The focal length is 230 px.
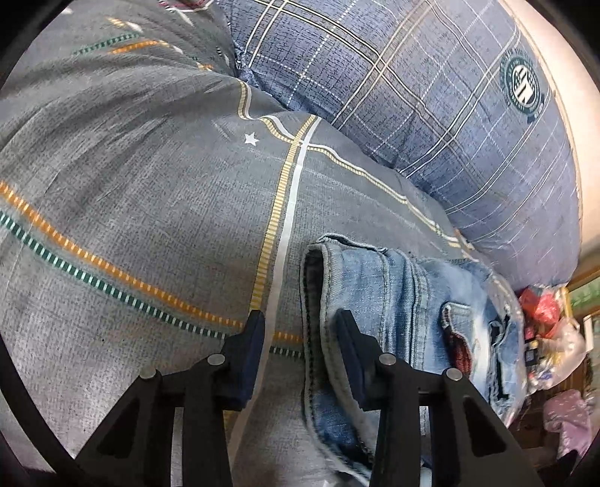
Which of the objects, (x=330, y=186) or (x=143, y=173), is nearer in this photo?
(x=143, y=173)

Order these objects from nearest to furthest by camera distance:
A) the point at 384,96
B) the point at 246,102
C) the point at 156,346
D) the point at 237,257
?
1. the point at 156,346
2. the point at 237,257
3. the point at 246,102
4. the point at 384,96

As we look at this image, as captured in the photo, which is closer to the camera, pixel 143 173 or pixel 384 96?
pixel 143 173

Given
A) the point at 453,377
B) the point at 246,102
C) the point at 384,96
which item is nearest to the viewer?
the point at 453,377

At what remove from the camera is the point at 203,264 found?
12.3 centimetres

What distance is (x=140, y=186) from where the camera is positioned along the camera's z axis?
0.102 metres

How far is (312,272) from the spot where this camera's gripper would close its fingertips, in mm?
31

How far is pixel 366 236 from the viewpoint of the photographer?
0.201m

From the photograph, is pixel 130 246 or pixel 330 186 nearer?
pixel 130 246

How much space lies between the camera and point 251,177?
0.559 feet

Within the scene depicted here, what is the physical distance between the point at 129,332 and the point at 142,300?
17 millimetres

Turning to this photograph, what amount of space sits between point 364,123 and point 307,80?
0.098 m

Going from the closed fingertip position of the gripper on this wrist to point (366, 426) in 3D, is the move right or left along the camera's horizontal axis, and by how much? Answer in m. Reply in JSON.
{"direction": "right", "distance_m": 0.038}

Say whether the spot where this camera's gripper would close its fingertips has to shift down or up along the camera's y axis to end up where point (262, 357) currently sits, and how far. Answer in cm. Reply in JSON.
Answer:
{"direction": "down", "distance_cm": 2.4}

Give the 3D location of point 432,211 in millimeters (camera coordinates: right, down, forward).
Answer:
(211, -72, 314)

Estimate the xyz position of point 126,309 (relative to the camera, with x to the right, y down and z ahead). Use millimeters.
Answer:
(-81, 25, 83)

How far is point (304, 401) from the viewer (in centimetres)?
11.9

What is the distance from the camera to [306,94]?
9.54 inches

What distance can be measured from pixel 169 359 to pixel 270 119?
0.760 feet

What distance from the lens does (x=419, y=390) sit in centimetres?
6.3

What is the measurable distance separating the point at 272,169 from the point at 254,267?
0.306ft

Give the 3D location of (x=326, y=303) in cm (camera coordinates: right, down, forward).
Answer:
(1.4, 2.5, 11.9)

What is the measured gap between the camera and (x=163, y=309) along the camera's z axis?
0.321ft

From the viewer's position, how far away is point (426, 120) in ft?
0.804

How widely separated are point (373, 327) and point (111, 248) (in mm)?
145

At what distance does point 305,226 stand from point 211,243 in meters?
0.073

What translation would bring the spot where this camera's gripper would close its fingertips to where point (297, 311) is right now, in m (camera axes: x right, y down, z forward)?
(-0.001, 0.000, 0.012)
